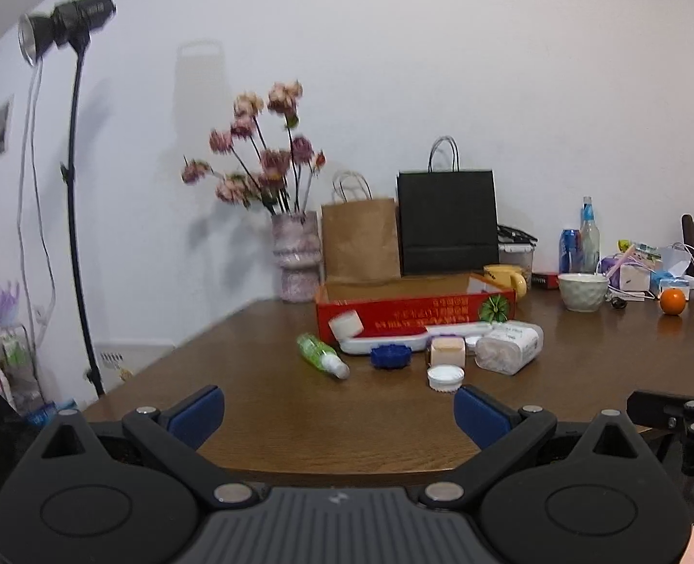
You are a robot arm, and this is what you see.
lens-to-spot at pixel (x=284, y=262) distance (m): 0.946
distant one of the spot at pixel (x=72, y=210), the table seen at (x=269, y=426): spot at pixel (x=72, y=210)
the spot at pixel (x=297, y=205) compared to the spot at pixel (x=398, y=405), nearer: spot at pixel (x=398, y=405)
